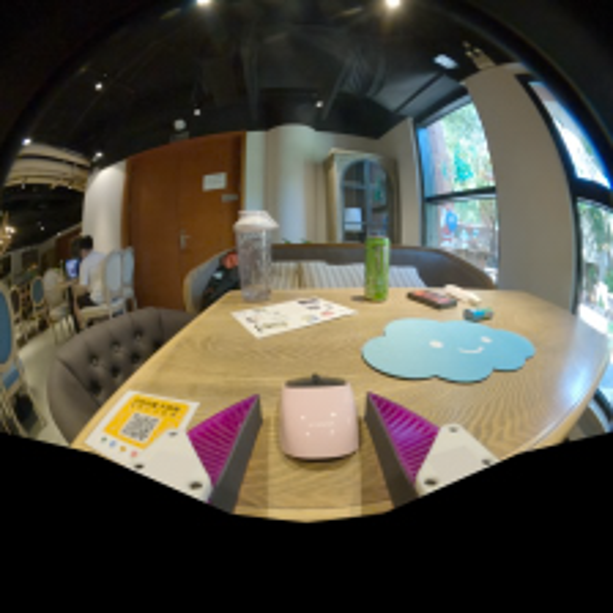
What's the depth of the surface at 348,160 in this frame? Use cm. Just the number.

238.5

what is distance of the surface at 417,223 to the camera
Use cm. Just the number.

236.5

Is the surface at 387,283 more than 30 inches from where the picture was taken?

No

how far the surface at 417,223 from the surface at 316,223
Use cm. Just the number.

124.7

